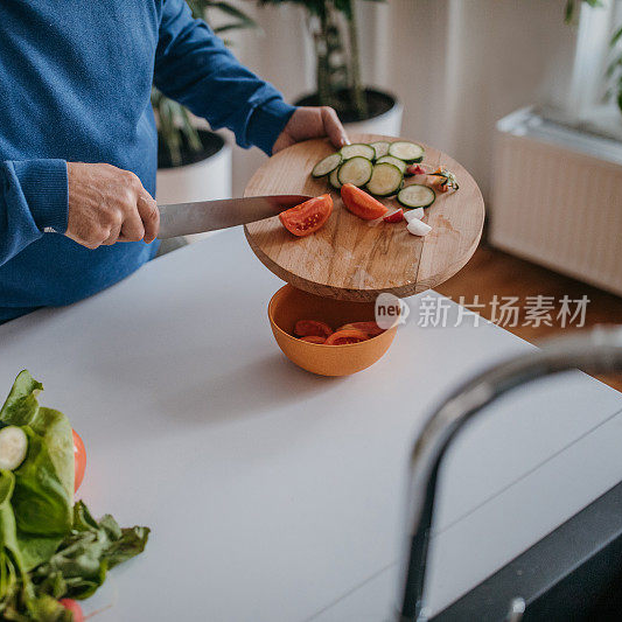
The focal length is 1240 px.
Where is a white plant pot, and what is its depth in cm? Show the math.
Location: (197, 181)
Opposite edges: (158, 201), (231, 163)
Size in the image = √((231 − 158)² + (201 − 163)²) = 82 px
Actual size ≈ 17.4 cm
Distance = focal length × actual size ÷ size in the image = 1240 × 17.4 ÷ 82 = 263.1 cm
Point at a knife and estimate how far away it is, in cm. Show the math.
Location: (221, 214)
Opposite edges: (160, 223), (312, 197)
Size in the image = √((312 − 160)² + (223 − 197)²) = 154 px
Actual size ≈ 17.9 cm
Distance = focal length × actual size ÷ size in the image = 1240 × 17.9 ÷ 154 = 144.1 cm
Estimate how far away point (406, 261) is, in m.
1.358
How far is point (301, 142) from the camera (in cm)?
163.3
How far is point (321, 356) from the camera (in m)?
1.369
